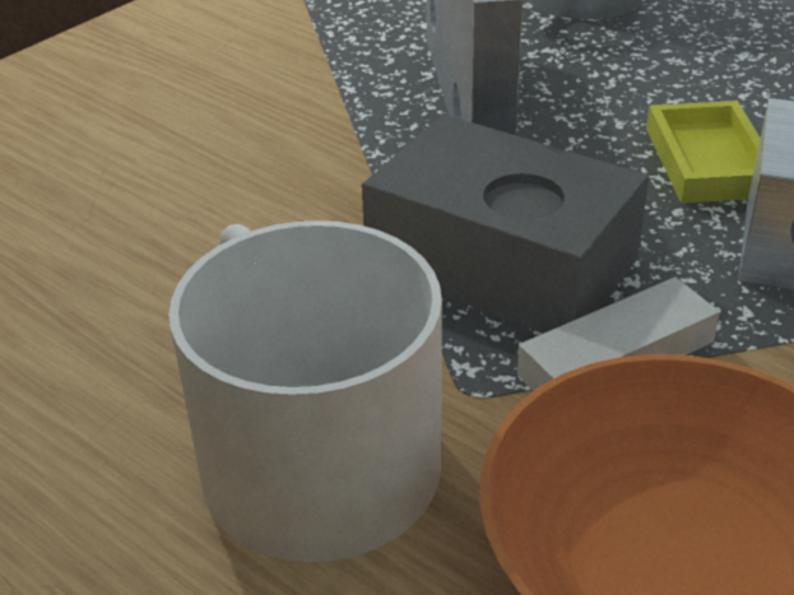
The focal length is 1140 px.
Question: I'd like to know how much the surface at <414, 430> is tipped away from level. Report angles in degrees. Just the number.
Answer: 90

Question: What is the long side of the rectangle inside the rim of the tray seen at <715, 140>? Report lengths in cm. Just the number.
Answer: 6

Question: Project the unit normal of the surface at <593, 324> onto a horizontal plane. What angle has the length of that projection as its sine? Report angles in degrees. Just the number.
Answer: 0

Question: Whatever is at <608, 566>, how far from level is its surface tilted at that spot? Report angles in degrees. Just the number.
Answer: 0

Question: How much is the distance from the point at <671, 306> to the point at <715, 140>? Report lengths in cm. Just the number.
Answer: 16

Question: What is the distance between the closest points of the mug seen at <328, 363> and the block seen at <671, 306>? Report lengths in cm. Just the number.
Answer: 5

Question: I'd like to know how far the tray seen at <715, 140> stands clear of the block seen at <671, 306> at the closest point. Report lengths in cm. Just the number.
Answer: 8

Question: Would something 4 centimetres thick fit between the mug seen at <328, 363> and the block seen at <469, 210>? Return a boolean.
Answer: True

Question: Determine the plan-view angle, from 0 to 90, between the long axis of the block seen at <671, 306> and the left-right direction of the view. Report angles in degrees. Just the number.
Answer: 31

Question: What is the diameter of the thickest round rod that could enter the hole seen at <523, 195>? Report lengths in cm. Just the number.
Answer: 3

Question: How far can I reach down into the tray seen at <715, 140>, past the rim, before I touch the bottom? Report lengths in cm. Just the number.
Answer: 1

